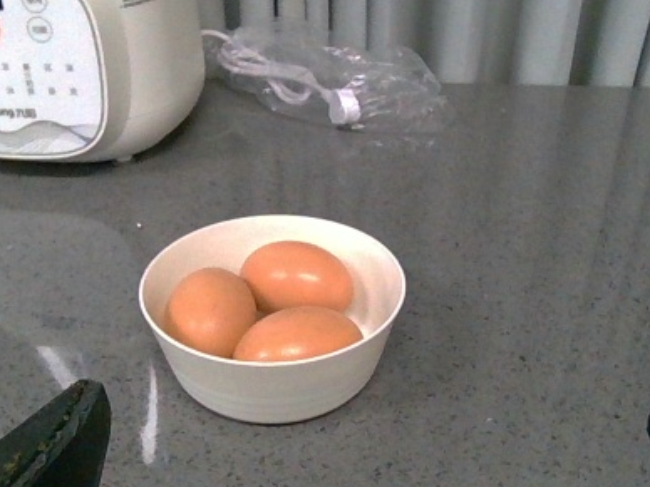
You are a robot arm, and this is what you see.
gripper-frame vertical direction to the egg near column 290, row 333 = down
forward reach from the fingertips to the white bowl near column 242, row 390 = 127 mm
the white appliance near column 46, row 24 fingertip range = 413 mm
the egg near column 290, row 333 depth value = 273 mm
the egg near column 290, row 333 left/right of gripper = left
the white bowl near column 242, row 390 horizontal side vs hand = left
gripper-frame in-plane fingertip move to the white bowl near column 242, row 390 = 37 mm to the left, then 113 mm down
